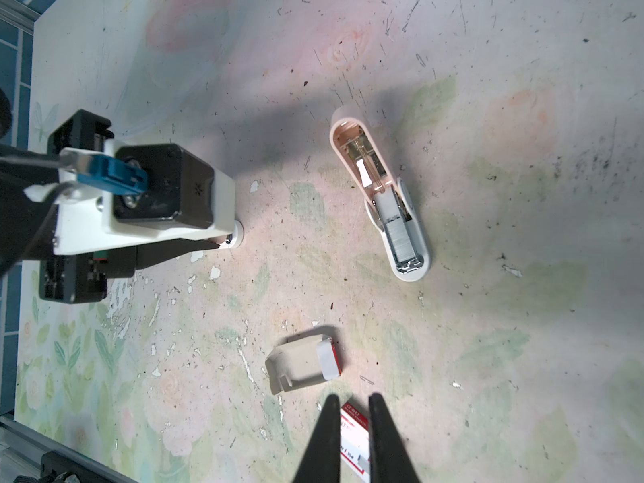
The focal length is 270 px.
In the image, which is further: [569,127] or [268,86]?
[268,86]

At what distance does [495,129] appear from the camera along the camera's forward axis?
170mm

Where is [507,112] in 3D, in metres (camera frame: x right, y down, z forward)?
(0.120, -0.078, 0.167)

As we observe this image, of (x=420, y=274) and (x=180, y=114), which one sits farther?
(x=180, y=114)

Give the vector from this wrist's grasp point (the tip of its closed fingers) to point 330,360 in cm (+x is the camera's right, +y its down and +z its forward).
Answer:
(-0.2, 3.0, 11.2)

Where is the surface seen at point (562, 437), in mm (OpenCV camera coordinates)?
(138, 105, 137)

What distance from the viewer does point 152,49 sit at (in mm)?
386

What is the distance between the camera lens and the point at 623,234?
13.2cm

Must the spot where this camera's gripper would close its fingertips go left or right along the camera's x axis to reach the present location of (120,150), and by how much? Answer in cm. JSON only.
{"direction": "left", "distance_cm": 9.2}

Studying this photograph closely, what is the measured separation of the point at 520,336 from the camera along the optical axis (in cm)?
15.2

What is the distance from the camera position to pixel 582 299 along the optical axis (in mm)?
139

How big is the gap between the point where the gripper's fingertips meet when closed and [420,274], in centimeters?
11.0

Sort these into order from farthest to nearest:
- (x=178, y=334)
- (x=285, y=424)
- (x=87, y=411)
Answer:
(x=87, y=411)
(x=178, y=334)
(x=285, y=424)

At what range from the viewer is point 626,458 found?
12.3 centimetres

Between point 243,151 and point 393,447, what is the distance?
275mm

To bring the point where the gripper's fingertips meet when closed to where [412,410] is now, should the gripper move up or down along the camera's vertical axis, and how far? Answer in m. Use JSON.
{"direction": "down", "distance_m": 0.057}

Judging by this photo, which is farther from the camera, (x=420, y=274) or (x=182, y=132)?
(x=182, y=132)

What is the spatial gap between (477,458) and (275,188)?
0.809 ft

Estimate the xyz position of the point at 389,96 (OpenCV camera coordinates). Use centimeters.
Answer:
(5.3, -10.4, 21.0)

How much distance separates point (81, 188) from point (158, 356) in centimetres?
26.2

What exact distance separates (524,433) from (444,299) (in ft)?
0.28

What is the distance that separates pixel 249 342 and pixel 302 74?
0.778 feet

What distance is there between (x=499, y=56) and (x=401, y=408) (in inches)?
9.22

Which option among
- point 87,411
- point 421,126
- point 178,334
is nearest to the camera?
point 421,126

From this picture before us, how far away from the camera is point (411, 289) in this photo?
0.19 meters

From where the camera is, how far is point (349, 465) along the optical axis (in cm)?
19.9

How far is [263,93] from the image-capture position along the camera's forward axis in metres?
0.28
